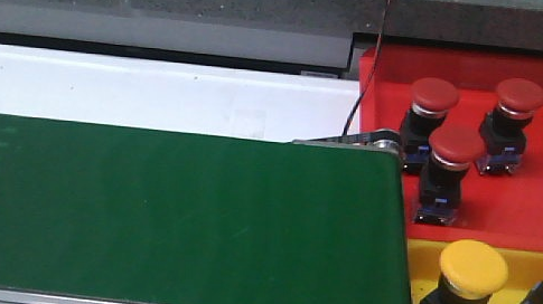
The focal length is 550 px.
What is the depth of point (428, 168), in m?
0.409
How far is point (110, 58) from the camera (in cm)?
58.5
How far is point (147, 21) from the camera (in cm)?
55.9
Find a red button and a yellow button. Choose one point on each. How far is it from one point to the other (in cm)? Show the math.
Red button: pixel (521, 95), depth ≈ 42.4 cm
Yellow button: pixel (474, 268), depth ≈ 31.3 cm
Gap across the image ≈ 14.8 cm
Depth gap = 42.4 − 31.3 = 11.1 cm
Straight-line distance = √(gap across the image² + depth gap²) = √(14.8² + 11.1²) = 18.5 cm
